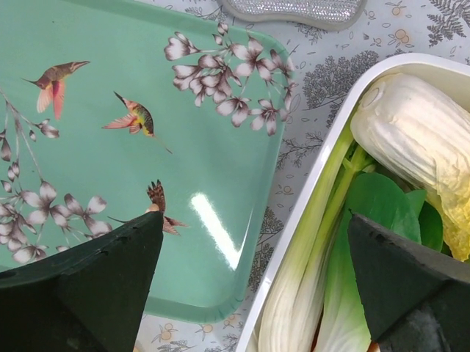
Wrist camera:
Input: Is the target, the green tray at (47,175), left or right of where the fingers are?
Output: Left.
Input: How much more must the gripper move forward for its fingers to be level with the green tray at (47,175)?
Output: Approximately 13 cm.
